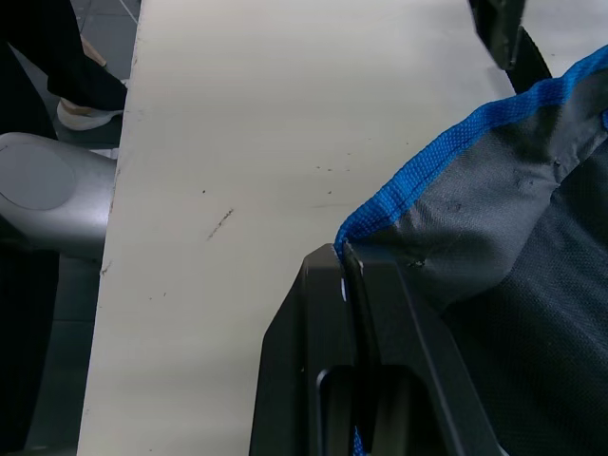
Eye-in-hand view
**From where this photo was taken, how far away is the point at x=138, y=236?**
About 13.7 cm.

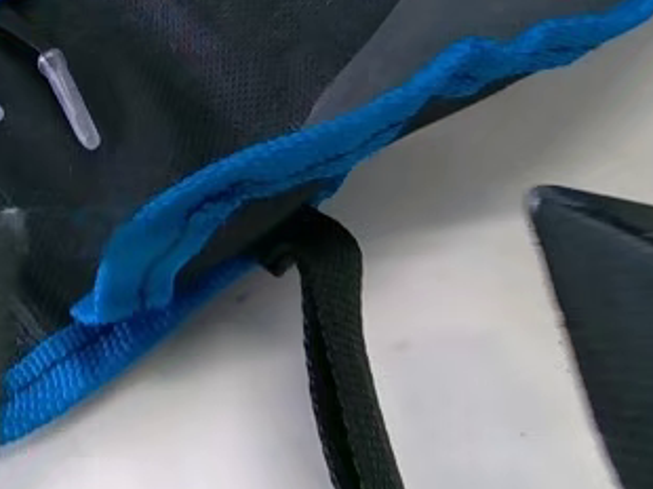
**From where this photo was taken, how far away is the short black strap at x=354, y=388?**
About 13.5 cm.

